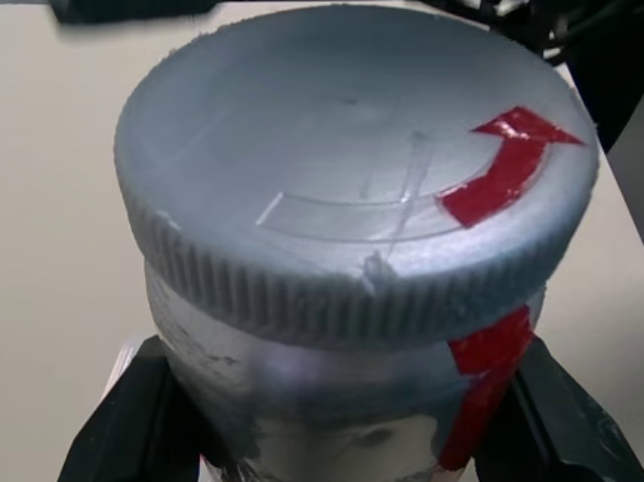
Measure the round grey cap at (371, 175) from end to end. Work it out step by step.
Physical span ≈ 5.6 cm
Opposite edges: (119, 175), (594, 175)
Span in pixels = 594 − 119 = 475 px
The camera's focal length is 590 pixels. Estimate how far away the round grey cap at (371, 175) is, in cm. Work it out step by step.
Depth = focal length × physical span / span in pixels = 590 × 5.6 / 475 = 7.0 cm
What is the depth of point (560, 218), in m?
0.064
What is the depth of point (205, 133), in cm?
7.3
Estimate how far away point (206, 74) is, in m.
0.080
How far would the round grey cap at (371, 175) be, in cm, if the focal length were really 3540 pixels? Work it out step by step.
Depth = focal length × physical span / span in pixels = 3540 × 5.6 / 475 = 41.7 cm
